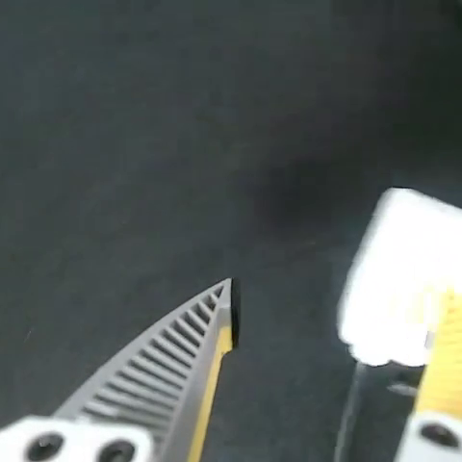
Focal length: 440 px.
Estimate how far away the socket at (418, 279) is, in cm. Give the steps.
Real size ≈ 5.5 cm
Endpoints: (383, 363), (450, 205)
Apparent size = √((450 - 383)² + (363 - 205)²) = 172 px
Distance from the camera = focal length · real size / apparent size = 440 · 5.5 / 172 = 14.1 cm
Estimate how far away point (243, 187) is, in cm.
14.8
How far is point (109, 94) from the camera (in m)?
0.150
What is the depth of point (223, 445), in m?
0.166
